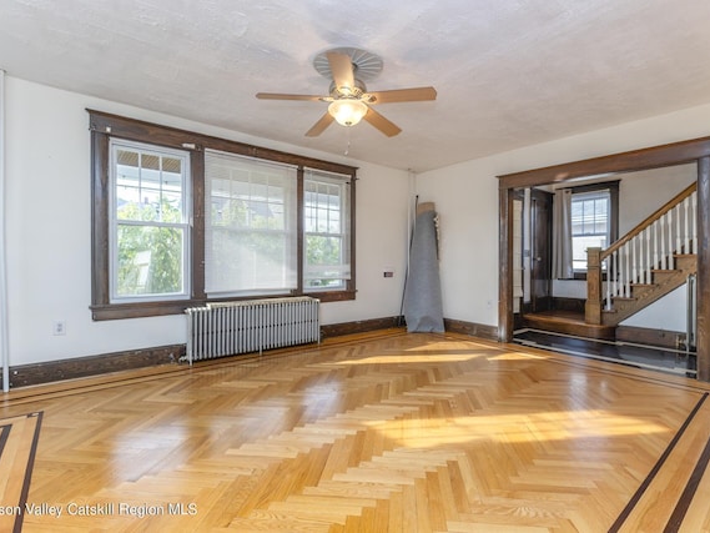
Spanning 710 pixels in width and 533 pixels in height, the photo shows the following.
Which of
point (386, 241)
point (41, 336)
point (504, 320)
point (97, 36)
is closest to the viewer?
point (97, 36)

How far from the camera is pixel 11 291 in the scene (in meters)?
3.31

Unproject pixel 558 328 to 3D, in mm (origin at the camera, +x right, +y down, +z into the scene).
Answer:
(3284, 1005, 5971)

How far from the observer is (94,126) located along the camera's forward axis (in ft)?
11.8

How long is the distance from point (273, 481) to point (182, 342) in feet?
8.76

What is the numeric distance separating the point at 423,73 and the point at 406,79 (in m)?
0.16

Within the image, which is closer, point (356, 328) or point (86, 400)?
point (86, 400)

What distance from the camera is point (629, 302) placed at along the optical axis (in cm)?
526

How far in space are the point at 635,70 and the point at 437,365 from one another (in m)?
3.10

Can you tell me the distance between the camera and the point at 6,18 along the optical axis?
8.02ft

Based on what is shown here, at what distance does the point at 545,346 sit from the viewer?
4.94m

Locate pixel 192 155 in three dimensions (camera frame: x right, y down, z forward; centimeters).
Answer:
(-176, -121, 418)

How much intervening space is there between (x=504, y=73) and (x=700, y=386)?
326 centimetres

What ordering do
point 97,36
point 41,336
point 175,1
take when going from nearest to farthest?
point 175,1, point 97,36, point 41,336

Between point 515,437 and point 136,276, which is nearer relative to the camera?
point 515,437

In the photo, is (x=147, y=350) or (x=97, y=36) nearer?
(x=97, y=36)

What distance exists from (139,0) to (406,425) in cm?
309

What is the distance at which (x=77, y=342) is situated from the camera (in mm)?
3595

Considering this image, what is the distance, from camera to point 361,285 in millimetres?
5719

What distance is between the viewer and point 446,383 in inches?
135

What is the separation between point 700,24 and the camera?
2264 millimetres

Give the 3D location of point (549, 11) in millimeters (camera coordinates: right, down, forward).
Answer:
(1155, -1507, 2196)

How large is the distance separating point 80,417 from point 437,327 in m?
4.44
